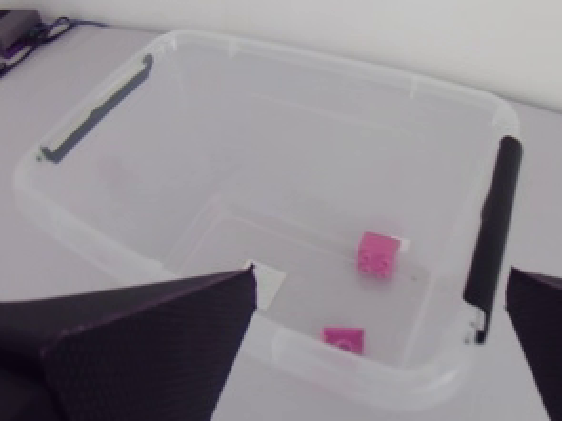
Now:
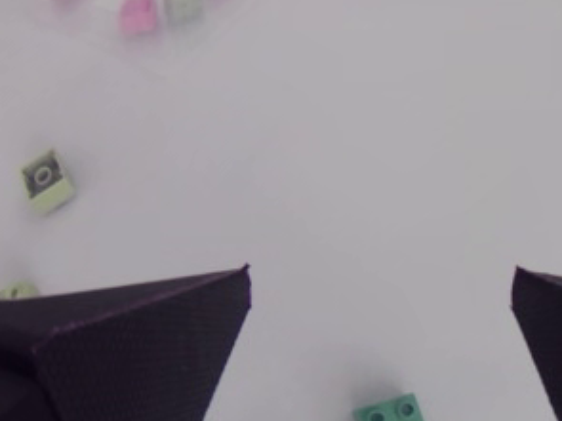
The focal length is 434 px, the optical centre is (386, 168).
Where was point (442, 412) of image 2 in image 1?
out of view
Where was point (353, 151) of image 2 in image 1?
out of view
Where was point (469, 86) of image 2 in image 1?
out of view
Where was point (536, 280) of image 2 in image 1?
on the gripper
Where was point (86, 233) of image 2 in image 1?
out of view
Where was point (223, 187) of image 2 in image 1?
out of view
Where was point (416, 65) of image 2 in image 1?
out of view
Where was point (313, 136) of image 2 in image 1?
out of view
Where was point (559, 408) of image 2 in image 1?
on the gripper
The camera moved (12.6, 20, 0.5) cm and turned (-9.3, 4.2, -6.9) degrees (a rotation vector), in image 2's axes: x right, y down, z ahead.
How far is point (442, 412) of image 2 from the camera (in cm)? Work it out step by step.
Same point in image 1: out of view, so can't triangulate
Depth by eye ≈ 21.5 cm
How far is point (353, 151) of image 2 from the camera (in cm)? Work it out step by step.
Same point in image 1: out of view, so can't triangulate
Depth by eye ≈ 30.2 cm
